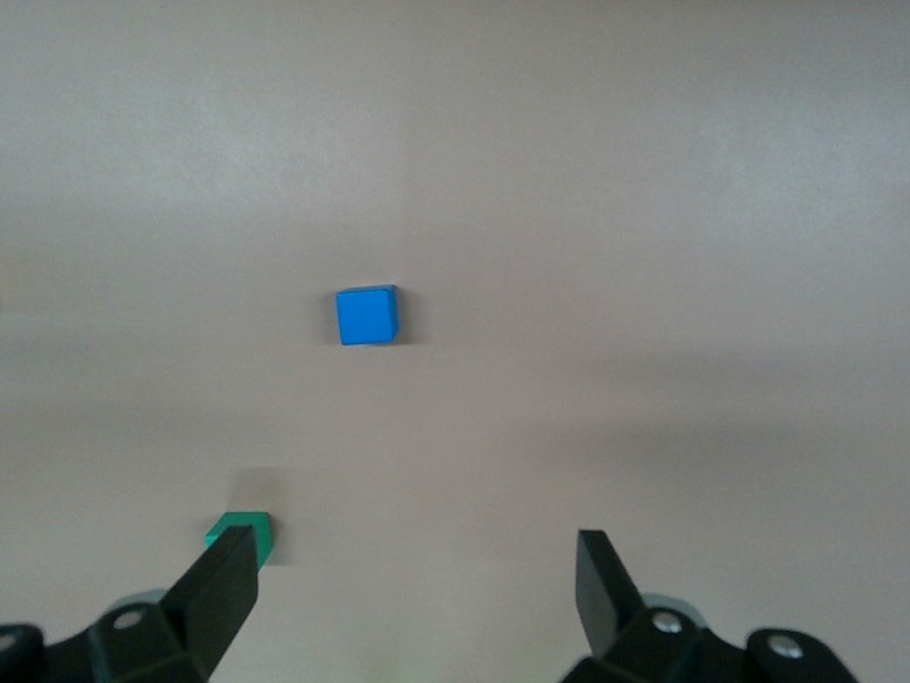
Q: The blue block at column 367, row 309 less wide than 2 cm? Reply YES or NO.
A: NO
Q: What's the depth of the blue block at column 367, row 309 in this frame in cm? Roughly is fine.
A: ~51 cm
